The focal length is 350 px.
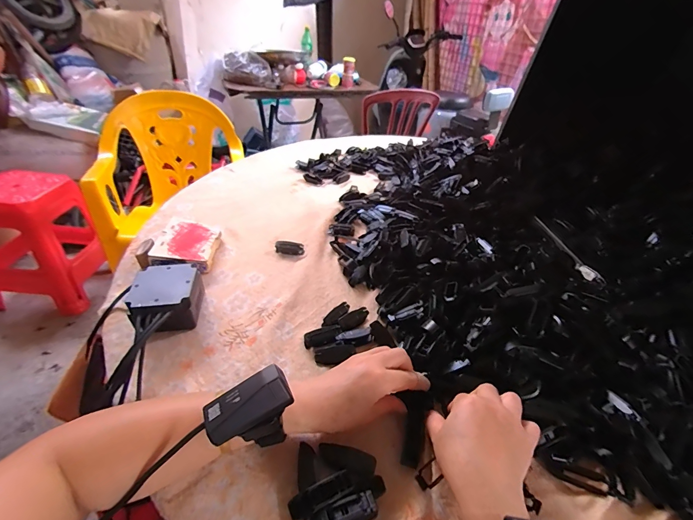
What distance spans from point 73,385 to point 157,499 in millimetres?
248

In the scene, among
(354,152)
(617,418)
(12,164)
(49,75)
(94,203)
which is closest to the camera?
(617,418)

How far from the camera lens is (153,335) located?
1.438 feet

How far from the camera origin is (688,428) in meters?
0.334

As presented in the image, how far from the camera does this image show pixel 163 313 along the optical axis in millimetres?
418

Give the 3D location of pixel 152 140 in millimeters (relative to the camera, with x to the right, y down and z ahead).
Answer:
(-862, -530, 1545)

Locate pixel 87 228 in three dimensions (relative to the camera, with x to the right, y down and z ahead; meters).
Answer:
(-1.300, -0.158, 1.750)

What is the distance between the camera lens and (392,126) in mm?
1748

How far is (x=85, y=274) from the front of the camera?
59.24 inches

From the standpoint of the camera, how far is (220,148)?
80.68 inches

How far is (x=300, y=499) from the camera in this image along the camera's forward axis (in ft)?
0.927

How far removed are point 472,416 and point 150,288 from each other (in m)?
0.395

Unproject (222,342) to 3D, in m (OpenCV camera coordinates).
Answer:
(-0.158, 0.105, 0.443)

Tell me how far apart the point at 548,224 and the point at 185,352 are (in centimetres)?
64.8

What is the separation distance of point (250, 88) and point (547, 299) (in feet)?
6.462

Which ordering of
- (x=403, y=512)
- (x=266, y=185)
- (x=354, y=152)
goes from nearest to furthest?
(x=403, y=512)
(x=266, y=185)
(x=354, y=152)

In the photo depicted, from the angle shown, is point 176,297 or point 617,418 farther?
point 176,297

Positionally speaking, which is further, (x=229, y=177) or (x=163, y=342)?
(x=229, y=177)

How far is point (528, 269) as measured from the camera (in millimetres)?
456

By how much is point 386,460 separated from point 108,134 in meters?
1.576

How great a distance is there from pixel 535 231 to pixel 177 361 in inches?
24.95

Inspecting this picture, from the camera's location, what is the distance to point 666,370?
14.40 inches

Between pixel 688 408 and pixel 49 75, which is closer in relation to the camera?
pixel 688 408
